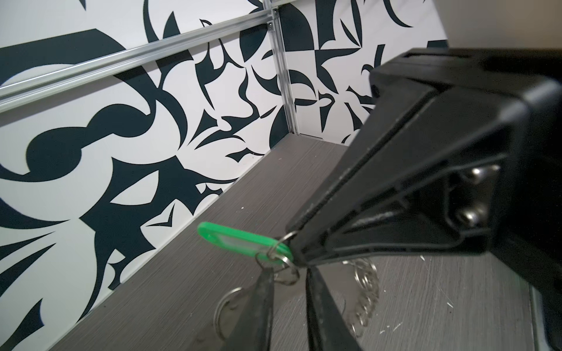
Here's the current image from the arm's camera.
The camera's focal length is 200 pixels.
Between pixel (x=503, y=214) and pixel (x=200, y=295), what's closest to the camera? pixel (x=503, y=214)
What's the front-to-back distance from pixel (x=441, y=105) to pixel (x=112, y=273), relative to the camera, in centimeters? 42.7
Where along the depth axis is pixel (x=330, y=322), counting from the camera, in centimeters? 6.2
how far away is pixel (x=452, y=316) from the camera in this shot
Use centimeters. 32.0
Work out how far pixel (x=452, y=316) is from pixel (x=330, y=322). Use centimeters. 40.5
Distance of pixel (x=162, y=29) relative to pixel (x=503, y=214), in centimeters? 62.4
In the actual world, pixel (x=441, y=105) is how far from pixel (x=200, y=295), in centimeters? 51.5
